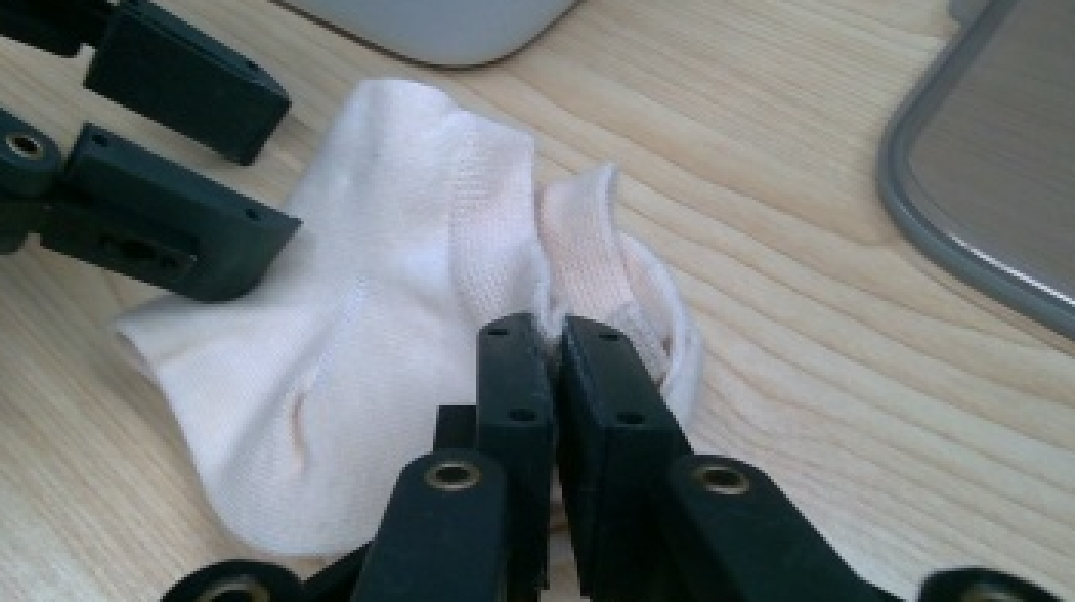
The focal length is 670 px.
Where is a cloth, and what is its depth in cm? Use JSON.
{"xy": [305, 373], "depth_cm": 10.8}
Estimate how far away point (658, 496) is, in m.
0.072
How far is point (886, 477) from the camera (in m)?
0.130
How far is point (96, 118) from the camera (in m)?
0.178
